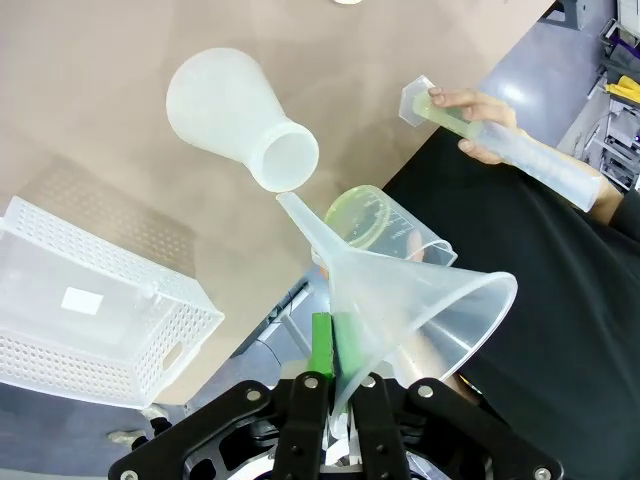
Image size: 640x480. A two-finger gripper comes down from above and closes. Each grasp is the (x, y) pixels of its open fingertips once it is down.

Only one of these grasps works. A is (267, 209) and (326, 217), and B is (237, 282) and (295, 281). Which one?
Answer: A

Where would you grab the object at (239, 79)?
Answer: [[268, 240], [338, 120]]

